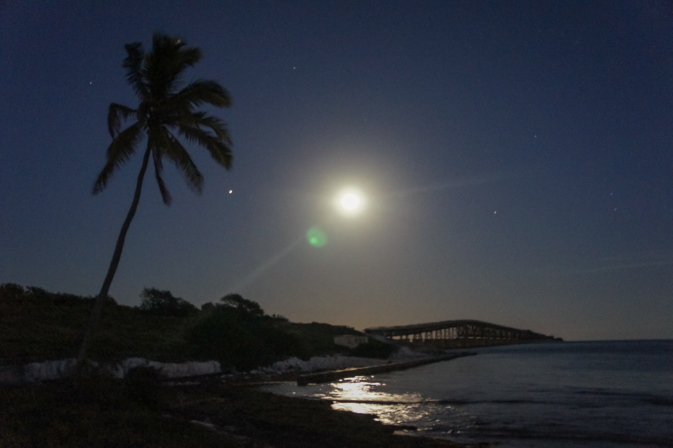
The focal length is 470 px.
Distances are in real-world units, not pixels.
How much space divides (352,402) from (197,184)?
11.6 metres

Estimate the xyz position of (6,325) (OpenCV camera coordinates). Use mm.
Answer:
(-13301, 4103, 18797)

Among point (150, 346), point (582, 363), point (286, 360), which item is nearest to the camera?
point (150, 346)

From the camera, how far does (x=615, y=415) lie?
17.6 metres

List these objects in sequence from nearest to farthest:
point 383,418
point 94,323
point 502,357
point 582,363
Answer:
point 94,323 → point 383,418 → point 582,363 → point 502,357

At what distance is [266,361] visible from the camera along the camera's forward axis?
32.8m

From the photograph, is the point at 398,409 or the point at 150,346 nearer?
the point at 398,409

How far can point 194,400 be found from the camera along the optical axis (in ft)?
49.7

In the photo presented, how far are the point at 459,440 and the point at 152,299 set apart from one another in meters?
32.2

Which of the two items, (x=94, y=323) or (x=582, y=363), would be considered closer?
(x=94, y=323)

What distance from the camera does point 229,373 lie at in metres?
27.7

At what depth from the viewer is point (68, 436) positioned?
25.1 ft

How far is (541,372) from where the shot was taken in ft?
134

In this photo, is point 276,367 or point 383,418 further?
point 276,367

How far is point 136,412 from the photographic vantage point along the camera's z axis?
385 inches

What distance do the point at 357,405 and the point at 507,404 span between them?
22.5 ft

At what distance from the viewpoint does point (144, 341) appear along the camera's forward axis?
24.7 meters

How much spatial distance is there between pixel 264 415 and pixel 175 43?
12.2 metres

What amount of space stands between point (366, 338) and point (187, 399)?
49016 mm

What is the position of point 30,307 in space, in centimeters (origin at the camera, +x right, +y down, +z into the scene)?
(-1656, 451, 2527)

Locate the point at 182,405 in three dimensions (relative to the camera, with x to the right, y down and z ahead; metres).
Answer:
(-4.45, 5.26, 13.54)

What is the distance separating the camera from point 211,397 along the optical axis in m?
16.1

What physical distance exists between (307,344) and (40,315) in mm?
28006
